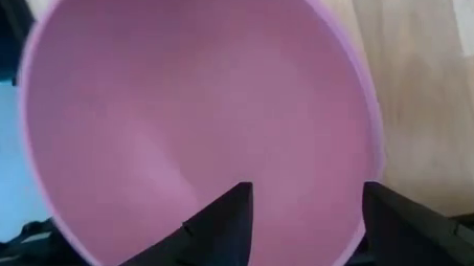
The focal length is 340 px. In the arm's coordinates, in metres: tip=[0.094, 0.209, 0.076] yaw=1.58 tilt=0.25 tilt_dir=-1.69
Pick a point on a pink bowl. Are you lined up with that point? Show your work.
Pink bowl: at (195, 81)
Going straight down, the gripper lands at: (336, 123)
Offset right in the image ≈ -0.075 m
Offset up in the image ≈ 0.024 m
Image right, in the arm's axes = (cos(yaw), sin(yaw)) = (cos(1.58), sin(1.58)) = (-0.009, 1.000)
Image up, in the arm's axes = (-sin(yaw), cos(yaw)) = (-1.000, -0.009)
Move = offset right × image right + offset up × image up = -0.075 × (-0.009, 1.000) + 0.024 × (-1.000, -0.009) = (-0.023, -0.075) m
New position = tip + move = (0.094, 0.209) + (-0.023, -0.075) = (0.071, 0.134) m
Length of the move = √((-0.023)² + (-0.075)²) = 0.078 m
Lined up (within 0.02 m)? 0.078 ≥ 0.02, so no
